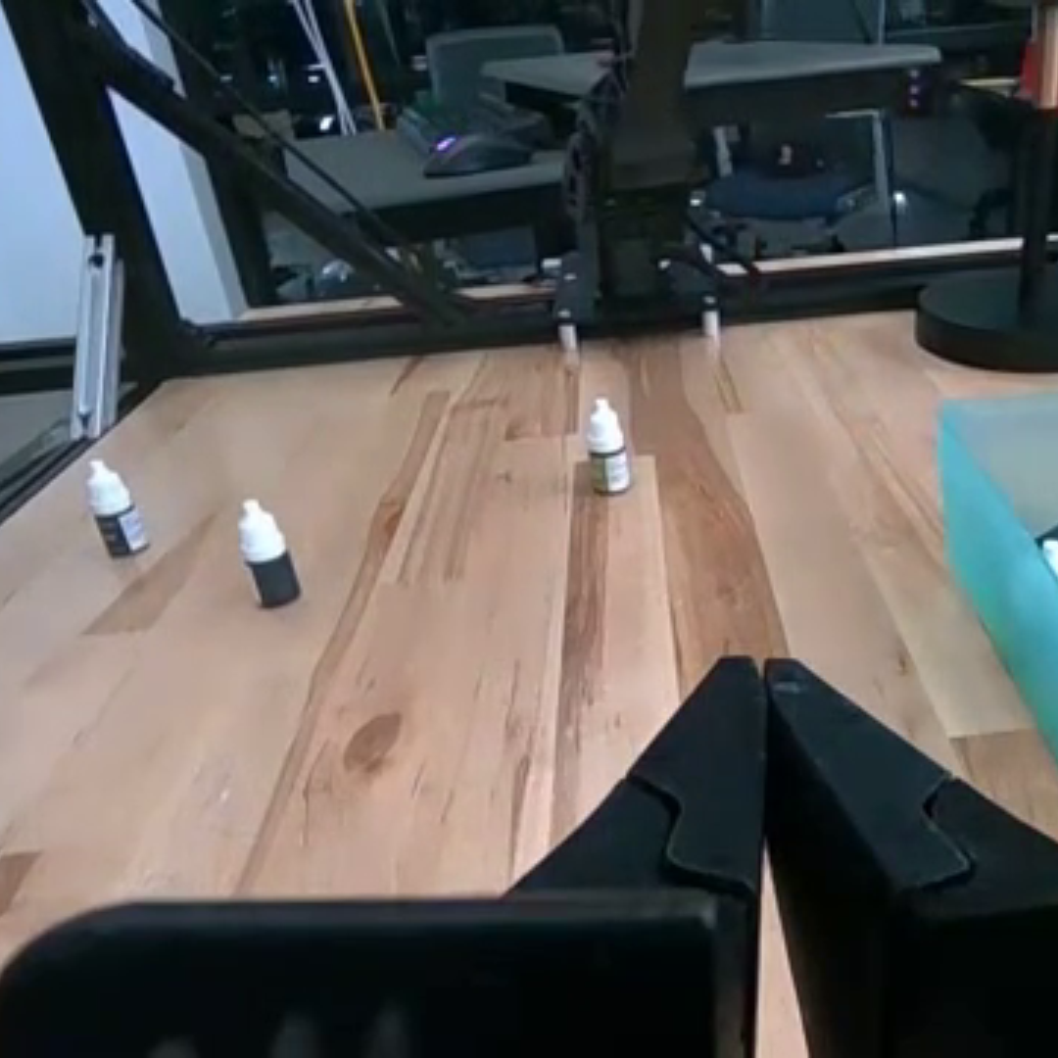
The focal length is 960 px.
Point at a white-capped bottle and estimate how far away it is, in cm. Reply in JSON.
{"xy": [110, 498], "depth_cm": 46.6}
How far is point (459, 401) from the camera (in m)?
0.64
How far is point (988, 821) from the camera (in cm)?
6.7
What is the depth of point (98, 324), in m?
0.65
